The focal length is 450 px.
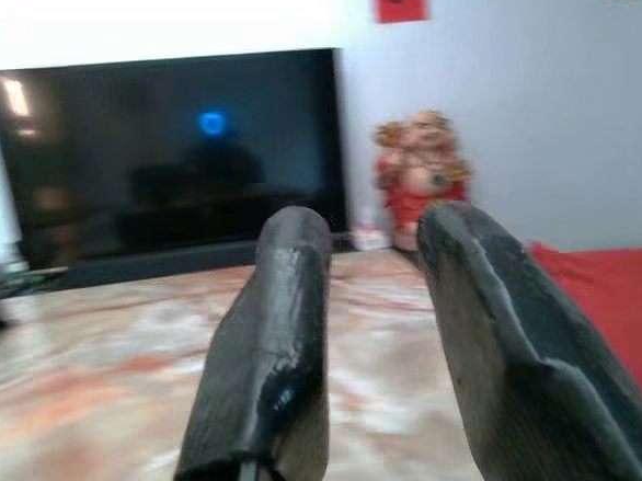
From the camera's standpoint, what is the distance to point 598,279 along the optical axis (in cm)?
89.0

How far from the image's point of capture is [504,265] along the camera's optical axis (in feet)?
0.226

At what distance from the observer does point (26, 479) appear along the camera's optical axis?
0.326m

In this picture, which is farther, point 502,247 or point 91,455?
point 91,455

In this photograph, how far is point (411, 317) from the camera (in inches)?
20.66

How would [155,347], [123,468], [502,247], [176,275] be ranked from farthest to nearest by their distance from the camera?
[176,275], [155,347], [123,468], [502,247]

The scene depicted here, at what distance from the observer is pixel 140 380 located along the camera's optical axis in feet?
1.471

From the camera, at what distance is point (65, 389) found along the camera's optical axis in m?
0.448

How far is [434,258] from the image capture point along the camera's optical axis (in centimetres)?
9.0

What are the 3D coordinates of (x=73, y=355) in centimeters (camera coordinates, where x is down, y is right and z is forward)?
(13.7, -29.5, 52.3)

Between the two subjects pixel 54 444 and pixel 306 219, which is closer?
pixel 306 219

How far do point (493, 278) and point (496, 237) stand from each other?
0.49 inches

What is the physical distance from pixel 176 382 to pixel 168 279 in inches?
17.07

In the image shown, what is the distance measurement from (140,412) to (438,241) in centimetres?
39.4

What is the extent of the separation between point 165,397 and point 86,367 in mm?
139

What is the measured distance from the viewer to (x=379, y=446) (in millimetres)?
323

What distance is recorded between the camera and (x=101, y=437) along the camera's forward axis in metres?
0.365

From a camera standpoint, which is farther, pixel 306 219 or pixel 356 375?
pixel 356 375

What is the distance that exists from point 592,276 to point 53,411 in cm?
94.2

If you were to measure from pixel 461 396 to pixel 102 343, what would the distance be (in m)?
0.565

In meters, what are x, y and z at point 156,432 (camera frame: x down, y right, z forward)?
(0.159, -0.137, 0.366)

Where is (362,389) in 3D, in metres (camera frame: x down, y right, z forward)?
(0.131, 0.036, 0.393)

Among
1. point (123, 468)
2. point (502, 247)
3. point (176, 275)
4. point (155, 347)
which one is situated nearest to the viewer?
point (502, 247)
